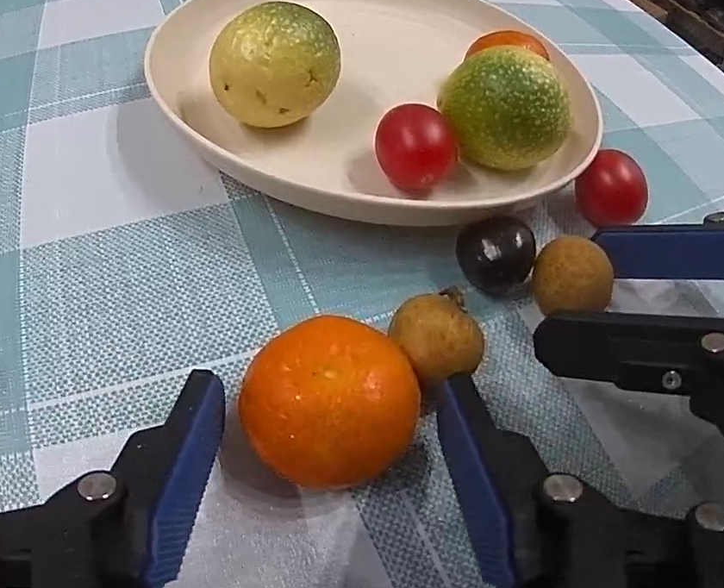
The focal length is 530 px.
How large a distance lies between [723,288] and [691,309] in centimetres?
2.6

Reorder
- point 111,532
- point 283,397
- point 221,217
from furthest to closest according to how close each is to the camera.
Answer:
1. point 221,217
2. point 283,397
3. point 111,532

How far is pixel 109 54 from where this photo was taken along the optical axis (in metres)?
0.266

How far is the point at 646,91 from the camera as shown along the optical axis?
12.91 inches

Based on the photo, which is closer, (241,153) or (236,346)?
(236,346)

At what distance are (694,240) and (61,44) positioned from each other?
0.357 m

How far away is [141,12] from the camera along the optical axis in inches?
11.93

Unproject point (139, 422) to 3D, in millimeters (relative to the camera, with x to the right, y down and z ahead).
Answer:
(-67, 40, 149)

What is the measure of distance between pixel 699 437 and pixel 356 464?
14.0 centimetres

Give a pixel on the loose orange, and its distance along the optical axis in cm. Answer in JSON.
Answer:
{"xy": [329, 401], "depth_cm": 11.9}

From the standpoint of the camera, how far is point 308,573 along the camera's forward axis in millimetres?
132

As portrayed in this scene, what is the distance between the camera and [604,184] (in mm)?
212

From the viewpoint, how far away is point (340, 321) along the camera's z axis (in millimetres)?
139

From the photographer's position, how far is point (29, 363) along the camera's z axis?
153mm

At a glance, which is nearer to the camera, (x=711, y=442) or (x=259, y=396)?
(x=259, y=396)

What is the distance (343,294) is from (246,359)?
0.043 meters

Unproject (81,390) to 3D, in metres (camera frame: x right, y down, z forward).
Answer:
(-0.089, 0.033, 0.151)

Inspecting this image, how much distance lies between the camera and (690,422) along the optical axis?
6.84 inches
